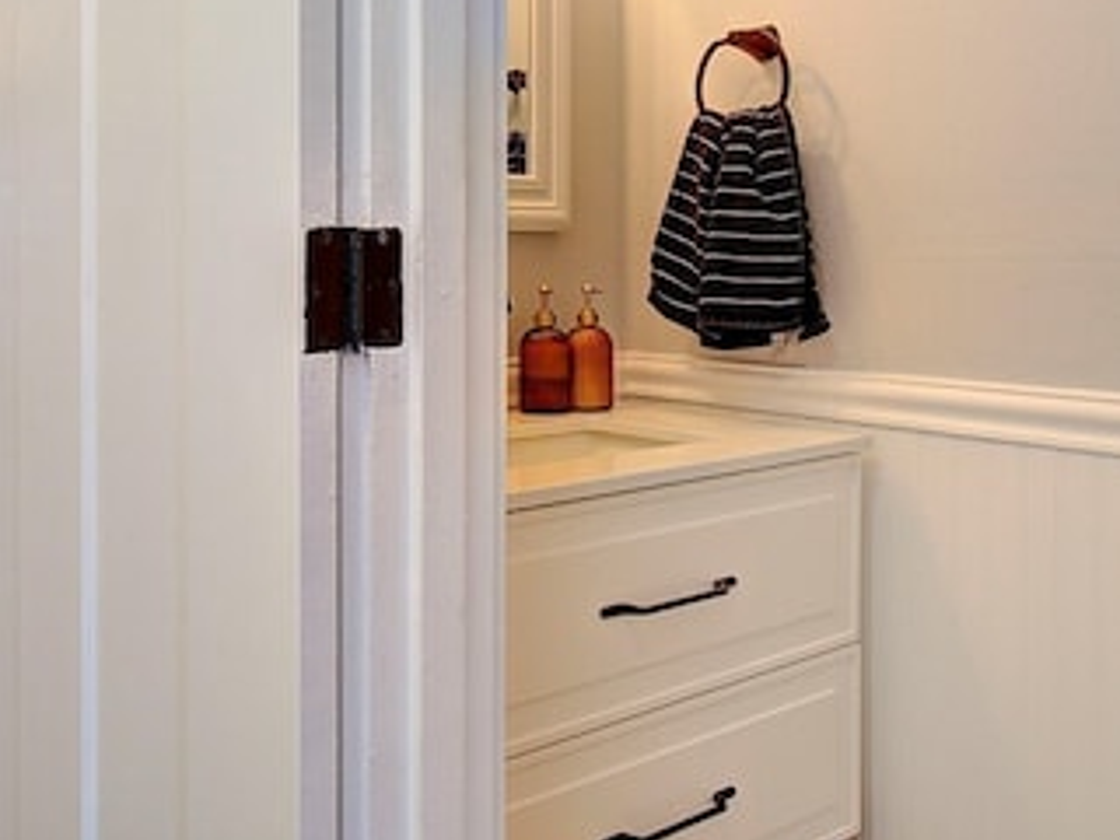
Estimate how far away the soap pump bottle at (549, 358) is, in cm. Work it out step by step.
Edges: (545, 287), (544, 414)
True size ≈ 19.7 cm
Size in the image = √((545 - 544)² + (414 - 287)²) = 127 px
Focal length ≈ 1170 px
Distance from the camera = focal length · true size / size in the image = 1170 · 19.7 / 127 = 181.5 cm
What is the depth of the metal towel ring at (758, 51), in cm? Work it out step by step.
Edges: (695, 73), (790, 73)
True size ≈ 14.3 cm
Size in the image = 790 - 695 = 95 px
Distance from the camera = focal length · true size / size in the image = 1170 · 14.3 / 95 = 176.1 cm
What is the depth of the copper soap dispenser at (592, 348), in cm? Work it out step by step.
Edges: (588, 284), (594, 412)
True size ≈ 20.1 cm
Size in the image = √((594 - 588)² + (412 - 284)²) = 128 px
Distance from the camera = focal length · true size / size in the image = 1170 · 20.1 / 128 = 183.7 cm
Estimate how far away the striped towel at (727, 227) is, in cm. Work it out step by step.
Edges: (739, 110), (738, 349)
True size ≈ 34.5 cm
Size in the image = √((739 - 738)² + (349 - 110)²) = 239 px
Distance from the camera = focal length · true size / size in the image = 1170 · 34.5 / 239 = 168.9 cm
